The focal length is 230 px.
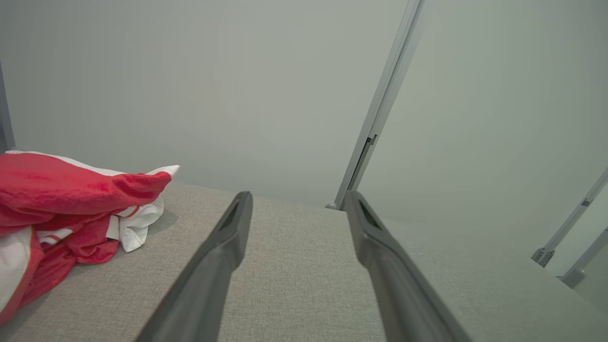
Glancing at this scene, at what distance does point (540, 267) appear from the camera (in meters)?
0.52

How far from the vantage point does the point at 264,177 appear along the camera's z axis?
2.447ft

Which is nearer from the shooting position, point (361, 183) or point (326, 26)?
point (326, 26)

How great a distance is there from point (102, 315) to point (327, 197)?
2.162 ft

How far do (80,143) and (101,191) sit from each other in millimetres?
614

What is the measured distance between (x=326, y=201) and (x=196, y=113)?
1.593ft

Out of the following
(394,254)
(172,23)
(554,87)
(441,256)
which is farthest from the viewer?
(554,87)

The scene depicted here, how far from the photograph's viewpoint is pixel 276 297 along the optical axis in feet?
0.84

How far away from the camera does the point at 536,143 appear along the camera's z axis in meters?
0.79

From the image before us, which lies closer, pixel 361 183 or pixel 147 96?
pixel 147 96

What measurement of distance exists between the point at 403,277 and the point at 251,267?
257mm

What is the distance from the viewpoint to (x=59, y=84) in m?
0.57

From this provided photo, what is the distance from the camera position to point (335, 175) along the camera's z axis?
771 millimetres

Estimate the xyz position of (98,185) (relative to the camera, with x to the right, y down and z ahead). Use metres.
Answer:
(-0.198, 0.020, 0.220)

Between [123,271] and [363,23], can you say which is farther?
[363,23]

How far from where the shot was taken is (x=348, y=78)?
655mm

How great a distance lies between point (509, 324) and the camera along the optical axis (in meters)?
0.31

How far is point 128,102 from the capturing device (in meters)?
0.61

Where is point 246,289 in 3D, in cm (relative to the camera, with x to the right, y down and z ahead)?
(-6.3, 13.8, 25.7)

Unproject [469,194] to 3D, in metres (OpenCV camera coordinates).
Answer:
(0.616, 0.110, 0.856)

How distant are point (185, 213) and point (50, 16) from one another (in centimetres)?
62.0

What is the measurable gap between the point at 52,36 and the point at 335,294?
2.750 feet

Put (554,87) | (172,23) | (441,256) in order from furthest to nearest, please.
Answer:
1. (554,87)
2. (172,23)
3. (441,256)
